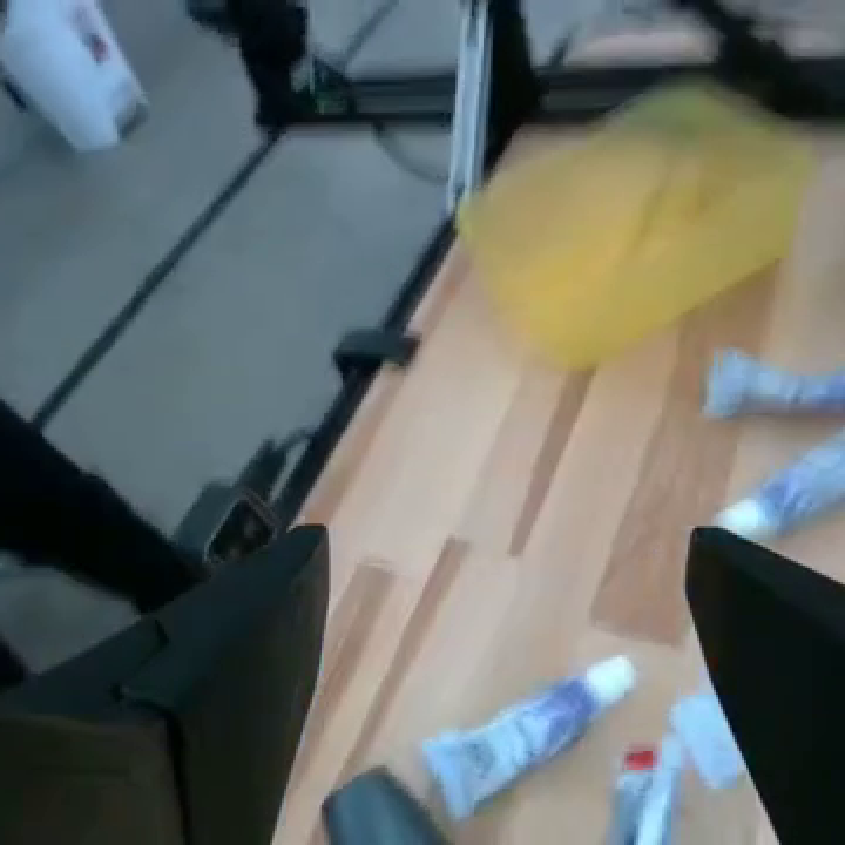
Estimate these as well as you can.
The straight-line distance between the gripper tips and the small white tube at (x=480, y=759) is 257 mm.
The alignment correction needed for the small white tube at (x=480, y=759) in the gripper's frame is 8 mm right and 197 mm down.
